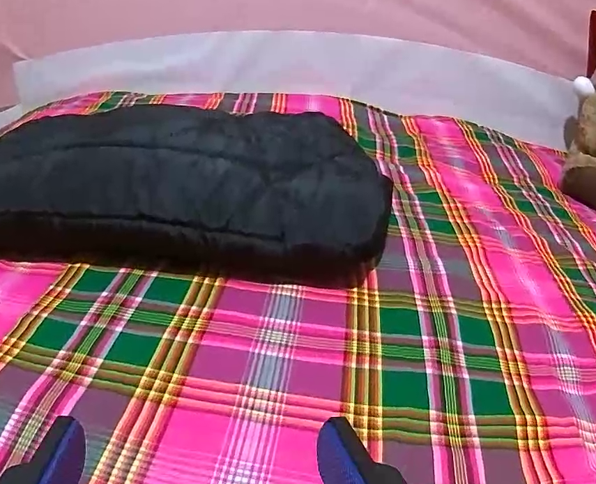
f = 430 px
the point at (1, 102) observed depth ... 99.5 centimeters.
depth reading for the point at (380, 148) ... 74.4 centimeters.
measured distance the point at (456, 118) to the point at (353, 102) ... 24.1 centimeters.
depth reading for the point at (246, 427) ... 25.1 centimeters.
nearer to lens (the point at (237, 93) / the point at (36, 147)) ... The point at (36, 147).
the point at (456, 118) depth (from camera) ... 92.1 centimeters.
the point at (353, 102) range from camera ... 92.8 centimeters.
